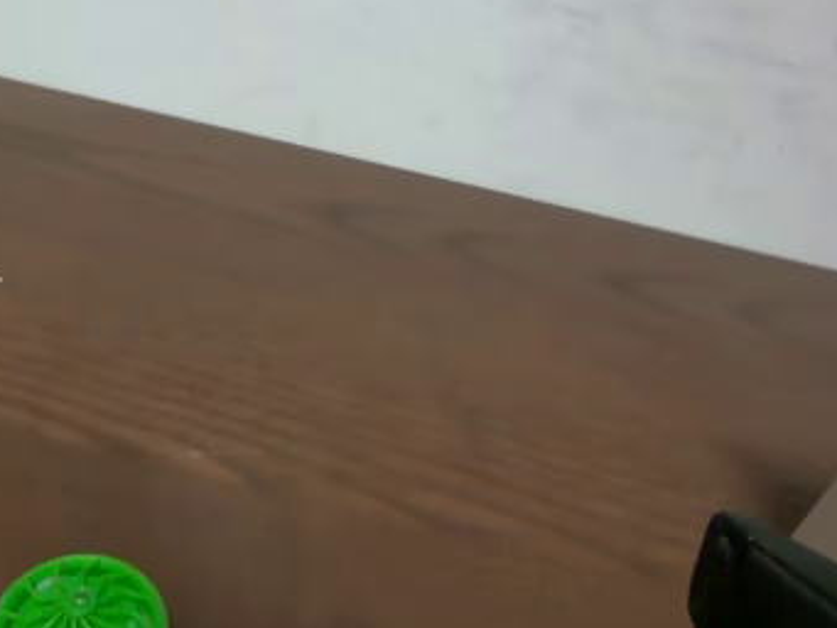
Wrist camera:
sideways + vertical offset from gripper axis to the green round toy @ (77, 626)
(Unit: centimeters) left: 6.5 cm, down: 12.1 cm
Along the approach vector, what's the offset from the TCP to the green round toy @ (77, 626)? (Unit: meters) about 0.091 m
